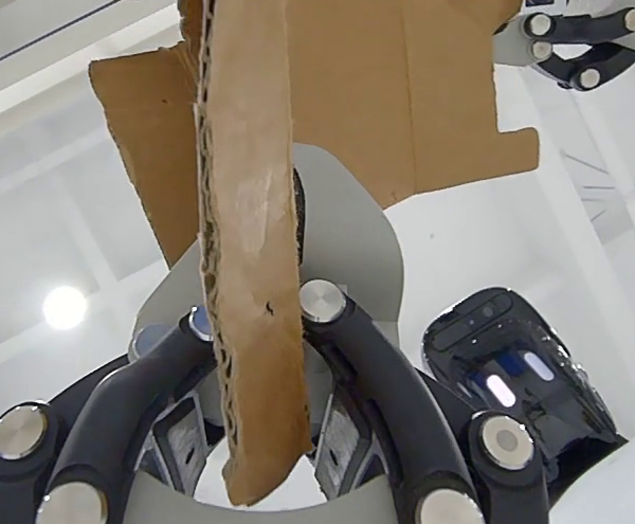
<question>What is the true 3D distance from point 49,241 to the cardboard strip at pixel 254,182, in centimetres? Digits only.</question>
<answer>430.1</answer>
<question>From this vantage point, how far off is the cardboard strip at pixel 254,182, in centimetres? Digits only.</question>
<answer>7.8</answer>
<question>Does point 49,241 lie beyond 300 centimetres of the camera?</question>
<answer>Yep.</answer>
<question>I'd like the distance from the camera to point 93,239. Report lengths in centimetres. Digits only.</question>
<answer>381.3</answer>
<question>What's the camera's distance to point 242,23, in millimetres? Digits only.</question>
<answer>72</answer>
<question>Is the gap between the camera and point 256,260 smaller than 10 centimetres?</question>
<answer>Yep.</answer>
